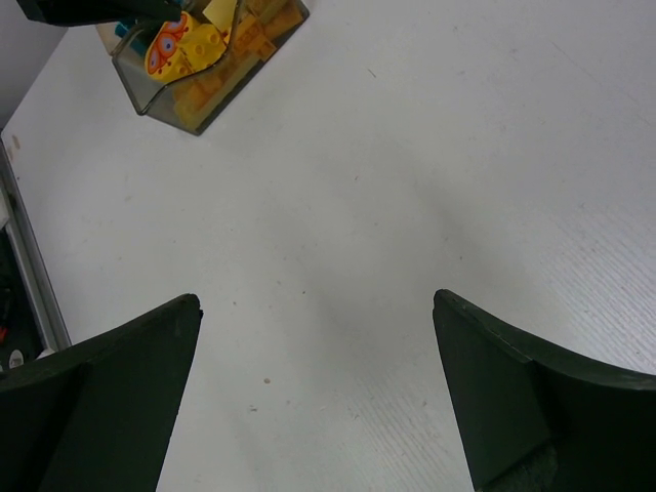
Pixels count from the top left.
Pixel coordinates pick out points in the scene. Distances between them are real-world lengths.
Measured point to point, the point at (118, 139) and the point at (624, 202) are 46.9 cm apart.
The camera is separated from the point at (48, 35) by 59.4 cm.
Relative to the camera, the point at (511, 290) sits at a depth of 24.7 cm.
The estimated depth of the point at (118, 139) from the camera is 44.8 cm.
